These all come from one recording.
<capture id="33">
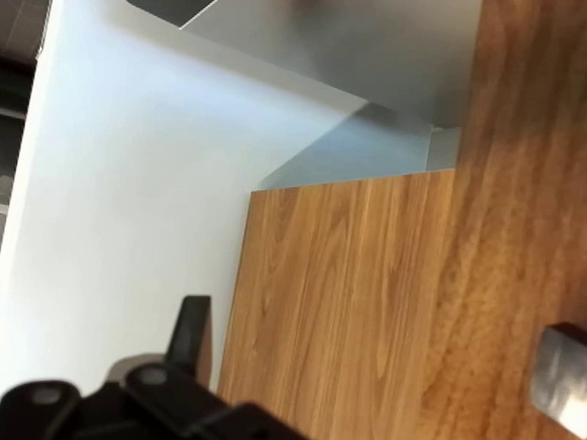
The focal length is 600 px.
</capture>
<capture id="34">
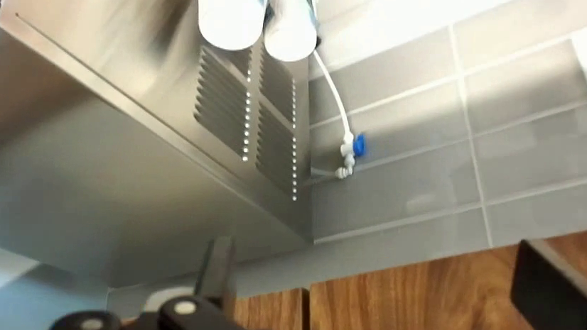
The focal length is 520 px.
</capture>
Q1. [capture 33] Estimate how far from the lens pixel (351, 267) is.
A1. Depth: 65.1 cm.

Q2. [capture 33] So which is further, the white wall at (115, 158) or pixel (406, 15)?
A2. The farther one is the white wall at (115, 158).

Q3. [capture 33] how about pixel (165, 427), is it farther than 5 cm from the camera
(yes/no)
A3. Yes.

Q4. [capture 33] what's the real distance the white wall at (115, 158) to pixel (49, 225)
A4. The distance is about 12.7 cm.

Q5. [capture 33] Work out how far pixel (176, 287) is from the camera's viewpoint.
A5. It's roughly 85.0 cm from the lens.

